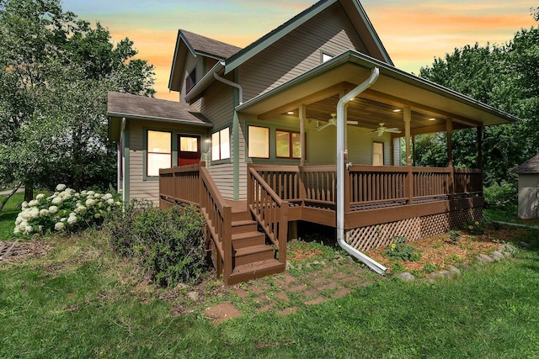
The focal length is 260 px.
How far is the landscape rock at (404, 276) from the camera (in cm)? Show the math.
Edge pixels: (396, 276), (415, 277)
True size ≈ 30.7 cm
Apparent size = √((415 − 396)² + (277 − 276)²) = 19 px
Depth = focal length × true size ÷ apparent size = 260 × 30.7 ÷ 19 = 420.1 cm
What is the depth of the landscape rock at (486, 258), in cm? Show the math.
Edge pixels: (476, 259), (494, 259)
True size ≈ 35.8 cm
Apparent size = 494 − 476 = 18 px
Depth = focal length × true size ÷ apparent size = 260 × 35.8 ÷ 18 = 517.1 cm
